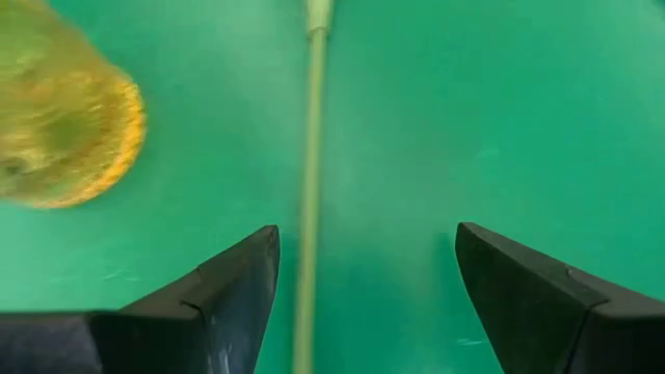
1. Where in the image do you see a pale stem, and how far from the camera (in millimeters)? If it isn't there, say "missing".
<309, 197>, 123 millimetres
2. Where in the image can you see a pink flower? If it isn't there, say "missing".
missing
